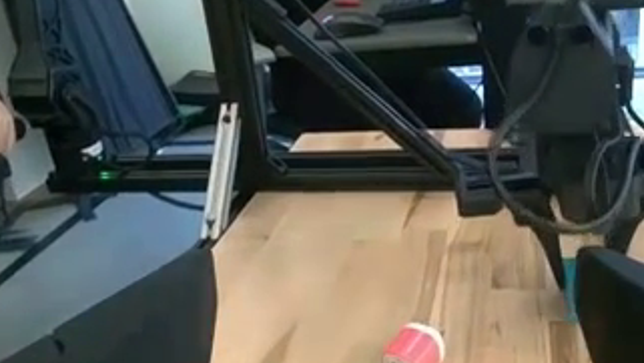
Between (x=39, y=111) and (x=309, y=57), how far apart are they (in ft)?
1.072

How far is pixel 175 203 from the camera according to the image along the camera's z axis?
2.675 ft

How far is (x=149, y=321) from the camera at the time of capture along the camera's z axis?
7.8 centimetres

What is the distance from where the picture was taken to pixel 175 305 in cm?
8.5

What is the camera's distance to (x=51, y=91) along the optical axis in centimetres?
73.7

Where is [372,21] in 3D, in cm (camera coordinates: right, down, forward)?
(9.3, -29.5, 118.5)

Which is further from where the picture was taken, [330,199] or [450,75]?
[450,75]

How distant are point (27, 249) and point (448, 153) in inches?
86.43

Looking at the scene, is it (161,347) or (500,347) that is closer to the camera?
(161,347)

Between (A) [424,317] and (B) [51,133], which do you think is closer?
(A) [424,317]

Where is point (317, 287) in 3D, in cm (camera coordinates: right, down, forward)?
(-0.3, 9.0, 56.0)

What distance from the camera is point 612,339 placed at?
0.304 feet

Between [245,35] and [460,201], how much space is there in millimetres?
324

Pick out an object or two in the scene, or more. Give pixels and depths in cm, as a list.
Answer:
- table (496, 261): 55.8 cm

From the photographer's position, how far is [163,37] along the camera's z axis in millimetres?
3434

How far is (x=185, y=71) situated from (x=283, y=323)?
3152 mm

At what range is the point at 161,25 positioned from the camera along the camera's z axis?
134.22 inches

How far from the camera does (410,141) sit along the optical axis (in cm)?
68.3
